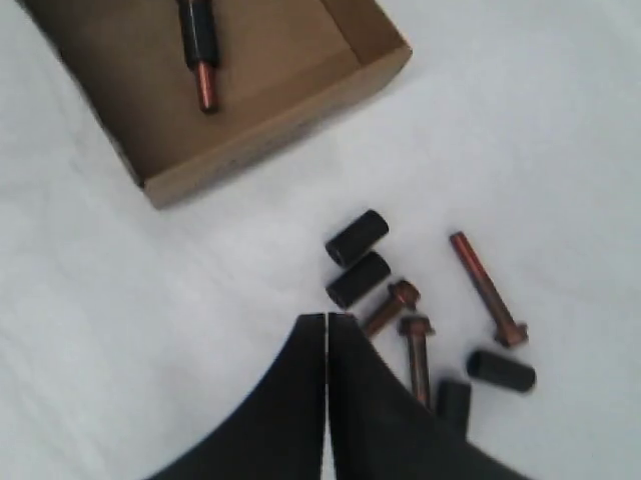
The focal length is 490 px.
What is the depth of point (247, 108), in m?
0.29
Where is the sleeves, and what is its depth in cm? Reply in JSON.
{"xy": [358, 237], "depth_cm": 27.6}
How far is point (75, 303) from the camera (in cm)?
25.4
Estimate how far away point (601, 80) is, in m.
0.35
